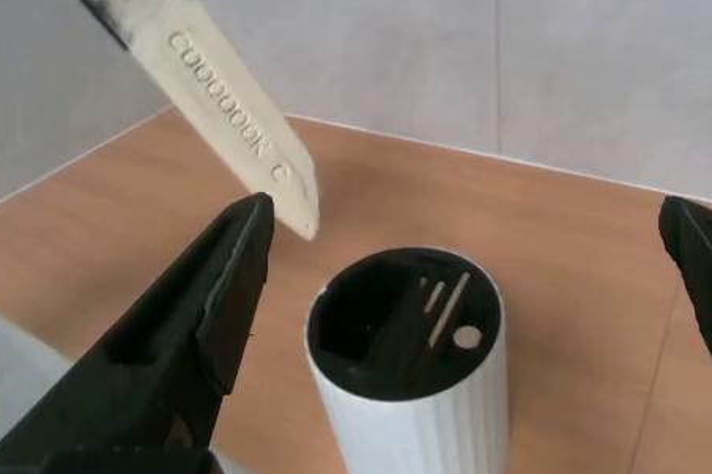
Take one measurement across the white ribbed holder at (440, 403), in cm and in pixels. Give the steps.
True span ≈ 13.5 cm
Edges: (338, 440), (506, 380)
Span in pixels = √((506 - 338)² + (440 - 380)²) = 178 px
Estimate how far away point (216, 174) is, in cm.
90.3
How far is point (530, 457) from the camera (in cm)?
47.3
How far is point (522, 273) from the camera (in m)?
0.649
